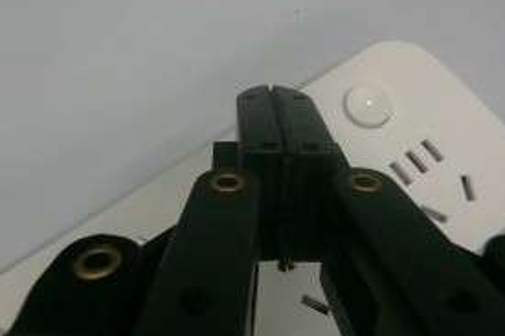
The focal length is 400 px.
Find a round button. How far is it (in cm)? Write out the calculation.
Pixel: (370, 105)
Opposite edges: (344, 105), (392, 105)
Size in the image = 392 - 344 = 48 px
Real size ≈ 1.6 cm
Distance from the camera = focal length · real size / size in the image = 400 · 1.6 / 48 = 13.3 cm
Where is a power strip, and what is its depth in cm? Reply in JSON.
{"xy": [441, 168], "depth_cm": 12.2}
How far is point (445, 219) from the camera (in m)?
0.116
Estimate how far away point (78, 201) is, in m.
0.152
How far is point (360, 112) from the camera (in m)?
0.128
